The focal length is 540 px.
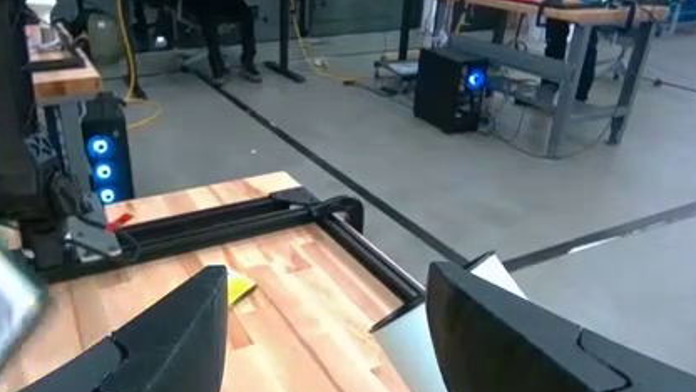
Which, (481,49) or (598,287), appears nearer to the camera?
(598,287)

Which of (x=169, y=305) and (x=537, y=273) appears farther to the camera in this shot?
(x=537, y=273)

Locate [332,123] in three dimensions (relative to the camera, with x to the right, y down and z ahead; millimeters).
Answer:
(-120, -502, 3780)

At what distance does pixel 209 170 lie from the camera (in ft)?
9.714

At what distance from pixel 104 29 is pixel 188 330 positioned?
4987 millimetres

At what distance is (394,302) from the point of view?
647mm

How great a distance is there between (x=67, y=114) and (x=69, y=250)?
3.845 feet

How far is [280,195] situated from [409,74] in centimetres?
375.0

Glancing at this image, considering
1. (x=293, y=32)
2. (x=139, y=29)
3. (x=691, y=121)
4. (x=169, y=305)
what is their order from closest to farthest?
(x=169, y=305)
(x=691, y=121)
(x=139, y=29)
(x=293, y=32)

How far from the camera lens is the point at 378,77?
4710 mm

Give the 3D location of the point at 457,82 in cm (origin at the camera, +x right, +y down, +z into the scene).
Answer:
(67.1, -70.6, 350.8)

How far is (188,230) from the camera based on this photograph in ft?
2.429

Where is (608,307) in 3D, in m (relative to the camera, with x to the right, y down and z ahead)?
(0.941, 0.407, 2.097)

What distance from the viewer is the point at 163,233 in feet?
2.375

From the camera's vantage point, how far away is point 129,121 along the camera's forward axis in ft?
11.827

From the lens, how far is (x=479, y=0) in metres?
3.518

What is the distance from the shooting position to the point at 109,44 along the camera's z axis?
446.7 centimetres

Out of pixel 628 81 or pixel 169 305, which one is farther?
pixel 628 81

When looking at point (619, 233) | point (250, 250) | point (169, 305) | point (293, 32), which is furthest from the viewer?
point (293, 32)

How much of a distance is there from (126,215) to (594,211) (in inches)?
98.69

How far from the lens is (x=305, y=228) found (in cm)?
79.1

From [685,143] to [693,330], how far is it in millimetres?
2098

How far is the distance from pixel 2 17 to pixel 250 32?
424.2 cm
